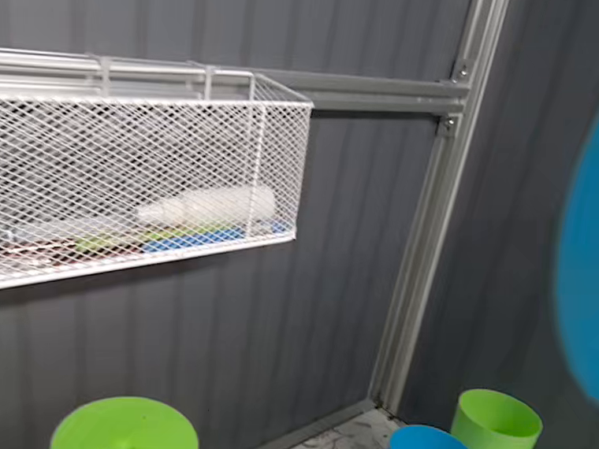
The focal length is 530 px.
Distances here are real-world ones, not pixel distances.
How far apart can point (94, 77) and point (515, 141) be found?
556 mm

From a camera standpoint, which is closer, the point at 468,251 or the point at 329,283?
the point at 329,283

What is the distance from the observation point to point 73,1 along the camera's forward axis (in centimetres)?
41.0

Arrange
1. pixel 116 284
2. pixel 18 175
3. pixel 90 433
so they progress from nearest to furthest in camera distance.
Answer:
pixel 90 433, pixel 18 175, pixel 116 284

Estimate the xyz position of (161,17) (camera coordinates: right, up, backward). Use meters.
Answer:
(-0.120, 0.161, -0.468)

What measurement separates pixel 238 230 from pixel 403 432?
273 millimetres

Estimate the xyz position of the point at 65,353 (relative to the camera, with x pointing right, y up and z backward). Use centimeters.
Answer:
(-23.2, -11.9, -48.5)

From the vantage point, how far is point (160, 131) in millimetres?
387

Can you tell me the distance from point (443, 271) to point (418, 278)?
0.036m

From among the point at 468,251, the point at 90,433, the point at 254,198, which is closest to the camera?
the point at 90,433

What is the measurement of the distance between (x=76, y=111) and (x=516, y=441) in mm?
512

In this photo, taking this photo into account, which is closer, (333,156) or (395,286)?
(333,156)

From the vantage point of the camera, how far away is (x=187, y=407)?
2.050ft

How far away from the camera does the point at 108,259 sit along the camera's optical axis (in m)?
0.350

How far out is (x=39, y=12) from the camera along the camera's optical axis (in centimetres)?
39.5

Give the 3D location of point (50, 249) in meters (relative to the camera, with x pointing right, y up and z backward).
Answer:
(-0.169, -0.016, -0.339)

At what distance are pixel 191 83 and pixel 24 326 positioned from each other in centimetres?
25.5

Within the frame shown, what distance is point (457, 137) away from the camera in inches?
31.41

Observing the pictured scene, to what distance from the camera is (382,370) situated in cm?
91.0

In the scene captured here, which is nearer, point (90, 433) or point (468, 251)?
point (90, 433)

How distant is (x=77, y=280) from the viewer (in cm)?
47.4

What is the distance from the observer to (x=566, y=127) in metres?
0.721

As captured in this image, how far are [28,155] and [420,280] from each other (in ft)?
2.142
